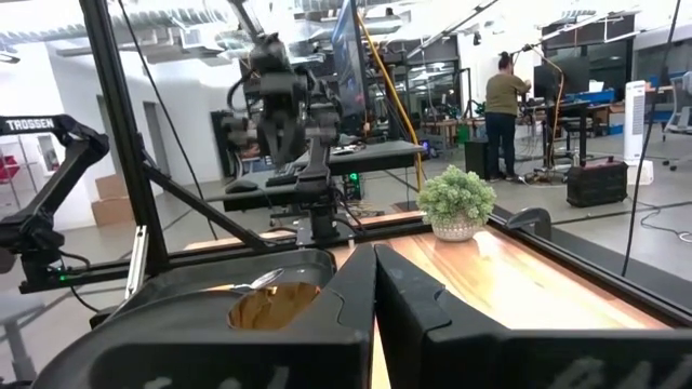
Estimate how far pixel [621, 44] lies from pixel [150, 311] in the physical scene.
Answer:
6.18 m.
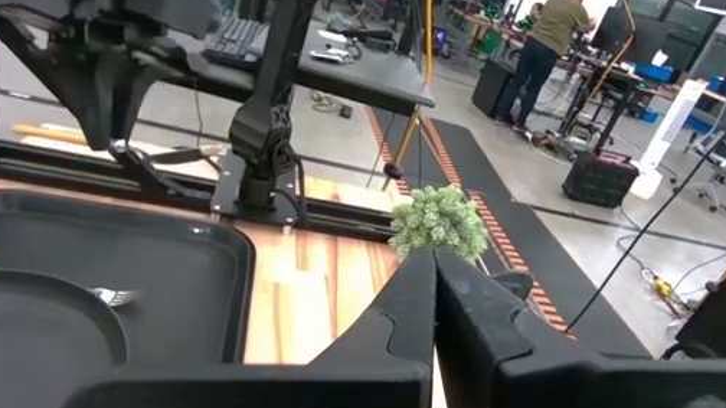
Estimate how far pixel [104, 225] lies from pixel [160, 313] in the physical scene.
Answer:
0.17 m.
